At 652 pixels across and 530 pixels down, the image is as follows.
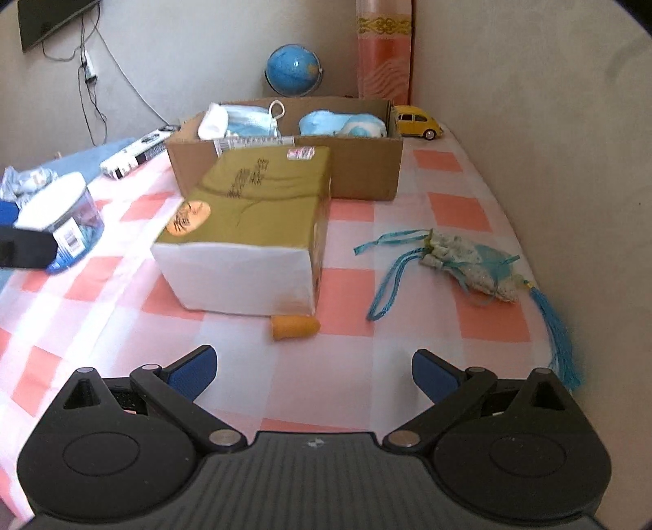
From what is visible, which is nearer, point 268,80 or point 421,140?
point 421,140

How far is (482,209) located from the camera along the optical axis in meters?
0.262

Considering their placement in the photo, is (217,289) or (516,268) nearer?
(217,289)

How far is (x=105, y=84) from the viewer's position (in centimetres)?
101.0

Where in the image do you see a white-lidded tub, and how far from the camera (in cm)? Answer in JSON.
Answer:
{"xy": [61, 216], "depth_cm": 21.0}

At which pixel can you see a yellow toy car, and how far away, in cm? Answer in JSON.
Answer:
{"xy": [418, 122], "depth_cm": 37.7}

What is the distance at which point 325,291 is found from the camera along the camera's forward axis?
0.669 ft

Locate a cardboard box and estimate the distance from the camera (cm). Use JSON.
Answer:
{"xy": [359, 171], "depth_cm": 25.2}

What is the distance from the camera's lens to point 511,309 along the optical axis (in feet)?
0.595

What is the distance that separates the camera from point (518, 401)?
2.46 inches

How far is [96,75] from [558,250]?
1833mm

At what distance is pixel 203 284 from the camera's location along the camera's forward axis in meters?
0.174

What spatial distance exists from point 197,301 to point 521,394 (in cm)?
18.2

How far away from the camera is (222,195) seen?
181 millimetres

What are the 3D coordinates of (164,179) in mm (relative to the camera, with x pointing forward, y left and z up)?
(344, 198, 130)

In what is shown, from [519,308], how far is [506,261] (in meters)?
0.035

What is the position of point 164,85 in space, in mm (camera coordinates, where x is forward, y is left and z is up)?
(1065, 706, 904)

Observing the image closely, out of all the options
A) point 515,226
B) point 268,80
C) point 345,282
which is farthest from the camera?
point 268,80

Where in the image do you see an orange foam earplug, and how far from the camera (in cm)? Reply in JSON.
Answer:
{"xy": [294, 326], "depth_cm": 17.2}

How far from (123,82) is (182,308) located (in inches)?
60.79

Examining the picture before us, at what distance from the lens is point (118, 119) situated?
1.175m

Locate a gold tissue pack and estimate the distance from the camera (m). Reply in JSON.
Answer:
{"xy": [253, 228], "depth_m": 0.158}
